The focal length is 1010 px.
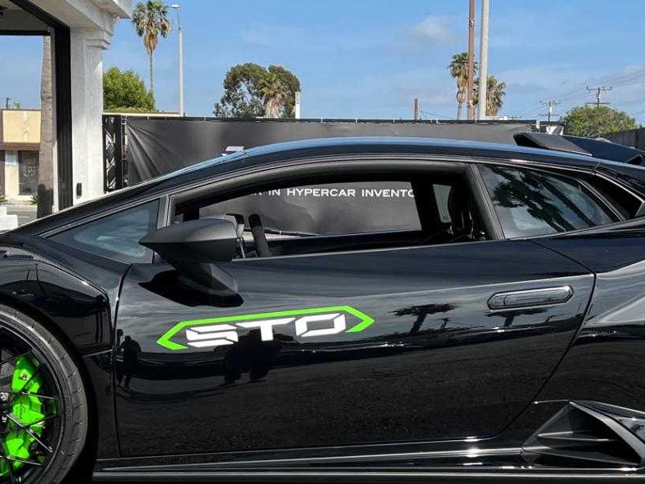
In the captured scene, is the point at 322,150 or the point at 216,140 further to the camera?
the point at 216,140

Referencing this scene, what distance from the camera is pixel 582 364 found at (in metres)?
3.04

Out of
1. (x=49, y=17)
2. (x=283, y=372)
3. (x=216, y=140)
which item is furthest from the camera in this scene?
(x=49, y=17)

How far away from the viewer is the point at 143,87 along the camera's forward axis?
72034 millimetres

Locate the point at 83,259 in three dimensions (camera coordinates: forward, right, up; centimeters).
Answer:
(313, -74, -6)

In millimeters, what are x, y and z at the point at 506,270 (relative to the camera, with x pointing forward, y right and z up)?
(3104, 570, -89)

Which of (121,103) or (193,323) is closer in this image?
(193,323)

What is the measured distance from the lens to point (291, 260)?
3135mm

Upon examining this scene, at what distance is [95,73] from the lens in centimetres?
1890

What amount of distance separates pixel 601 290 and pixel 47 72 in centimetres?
1683

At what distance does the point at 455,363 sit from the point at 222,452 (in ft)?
2.47

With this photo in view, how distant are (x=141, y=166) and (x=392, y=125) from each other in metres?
3.65

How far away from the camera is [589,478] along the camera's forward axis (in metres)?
3.06

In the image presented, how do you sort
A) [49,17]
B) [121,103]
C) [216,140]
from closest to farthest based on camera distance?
[216,140] → [49,17] → [121,103]

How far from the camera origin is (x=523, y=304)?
305 cm

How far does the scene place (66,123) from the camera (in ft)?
60.7

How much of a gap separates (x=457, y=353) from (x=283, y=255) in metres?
0.86

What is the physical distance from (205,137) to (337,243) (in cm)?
935

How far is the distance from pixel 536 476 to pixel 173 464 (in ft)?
3.65

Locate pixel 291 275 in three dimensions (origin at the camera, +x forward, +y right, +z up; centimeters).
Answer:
(310, -10, -11)

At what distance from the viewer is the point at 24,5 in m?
15.7

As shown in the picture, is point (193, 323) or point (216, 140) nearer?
point (193, 323)

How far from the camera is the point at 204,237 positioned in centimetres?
289
